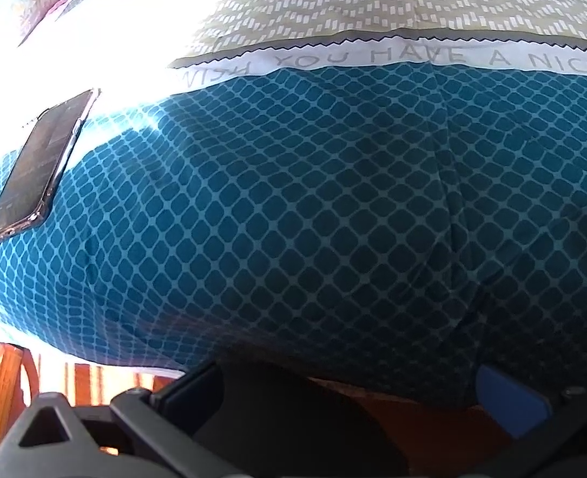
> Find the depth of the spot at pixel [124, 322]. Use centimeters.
Approx. 22.3 centimeters
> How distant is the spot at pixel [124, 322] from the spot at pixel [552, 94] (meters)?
Approx. 0.298 meters
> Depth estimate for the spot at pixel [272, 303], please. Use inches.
Approx. 7.0 inches
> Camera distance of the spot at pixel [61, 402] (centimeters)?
Approx. 8.0 centimeters
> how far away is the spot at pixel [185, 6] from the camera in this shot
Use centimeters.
Approx. 41.5 centimeters
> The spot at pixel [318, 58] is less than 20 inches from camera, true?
Yes
